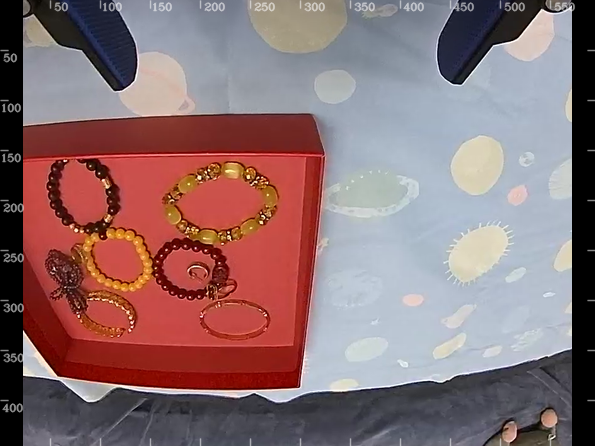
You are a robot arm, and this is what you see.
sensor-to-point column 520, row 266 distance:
33.4 centimeters
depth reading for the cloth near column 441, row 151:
24.8 centimeters
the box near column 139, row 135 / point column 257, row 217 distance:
10.0 centimeters
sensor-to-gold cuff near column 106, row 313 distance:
32.3 centimeters
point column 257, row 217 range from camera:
26.3 centimeters
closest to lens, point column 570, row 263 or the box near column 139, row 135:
the box near column 139, row 135
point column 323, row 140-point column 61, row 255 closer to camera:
point column 323, row 140
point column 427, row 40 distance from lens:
20.0 centimeters
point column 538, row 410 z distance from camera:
81.7 centimeters
